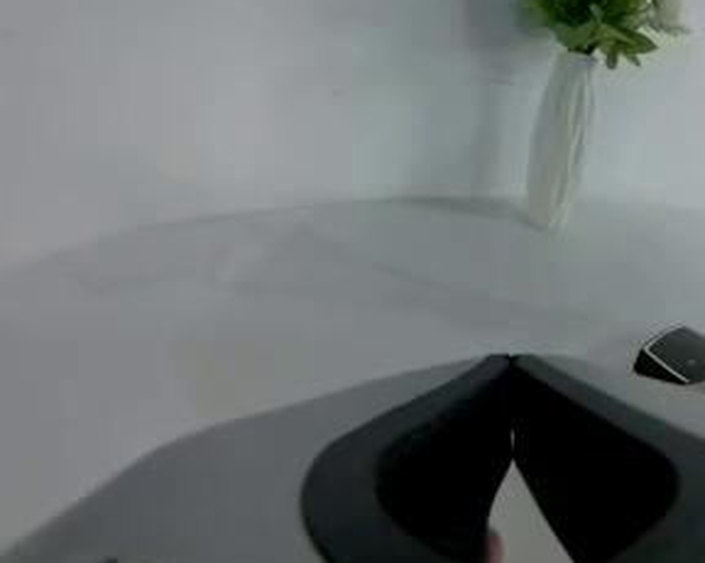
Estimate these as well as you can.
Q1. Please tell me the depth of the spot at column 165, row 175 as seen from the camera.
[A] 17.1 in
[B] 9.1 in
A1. [A] 17.1 in

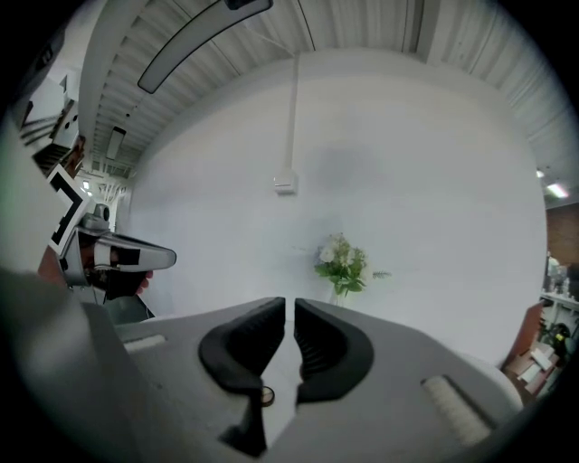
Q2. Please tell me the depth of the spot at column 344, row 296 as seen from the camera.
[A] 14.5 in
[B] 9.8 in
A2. [A] 14.5 in

